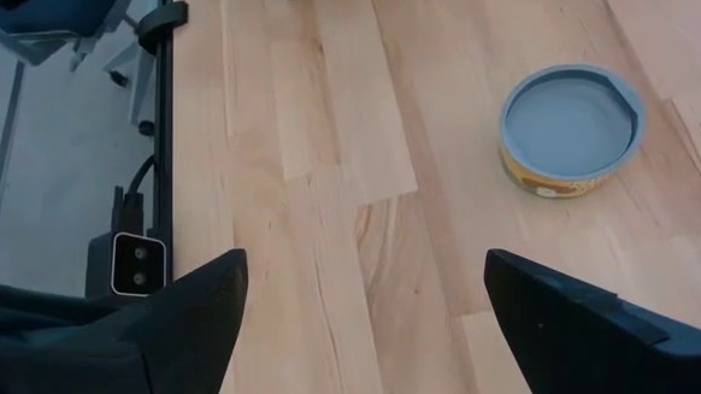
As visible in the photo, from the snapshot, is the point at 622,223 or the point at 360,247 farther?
the point at 360,247

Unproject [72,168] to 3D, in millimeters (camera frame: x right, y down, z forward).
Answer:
(-1243, -129, 1685)

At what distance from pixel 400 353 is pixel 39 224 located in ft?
6.569

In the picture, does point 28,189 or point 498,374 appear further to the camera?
point 28,189

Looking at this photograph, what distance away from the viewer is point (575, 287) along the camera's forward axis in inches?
3.20

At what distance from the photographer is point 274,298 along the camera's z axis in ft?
0.850

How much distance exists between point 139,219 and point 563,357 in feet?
0.953

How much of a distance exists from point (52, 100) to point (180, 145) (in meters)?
2.115

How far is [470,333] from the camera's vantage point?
0.706ft

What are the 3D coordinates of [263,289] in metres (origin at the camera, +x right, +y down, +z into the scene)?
(-0.060, 0.063, 0.264)

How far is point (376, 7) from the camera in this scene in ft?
0.990

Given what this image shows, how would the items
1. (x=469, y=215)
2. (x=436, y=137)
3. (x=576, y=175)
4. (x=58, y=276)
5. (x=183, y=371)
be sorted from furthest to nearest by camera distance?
(x=58, y=276) → (x=436, y=137) → (x=469, y=215) → (x=576, y=175) → (x=183, y=371)

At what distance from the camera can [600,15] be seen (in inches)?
9.56

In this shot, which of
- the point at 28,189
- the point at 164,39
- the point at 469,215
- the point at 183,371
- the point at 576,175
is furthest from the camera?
the point at 28,189

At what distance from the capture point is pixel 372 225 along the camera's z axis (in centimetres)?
25.1

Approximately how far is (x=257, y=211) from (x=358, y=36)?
0.154m

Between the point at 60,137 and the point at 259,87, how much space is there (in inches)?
77.30

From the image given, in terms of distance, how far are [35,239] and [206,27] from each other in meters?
1.808

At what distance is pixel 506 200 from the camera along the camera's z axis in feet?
0.752

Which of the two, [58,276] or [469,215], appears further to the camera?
[58,276]

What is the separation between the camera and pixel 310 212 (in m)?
0.269

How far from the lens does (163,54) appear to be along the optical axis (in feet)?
1.222

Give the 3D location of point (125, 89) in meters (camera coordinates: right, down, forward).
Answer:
(-1.008, -0.481, 1.702)
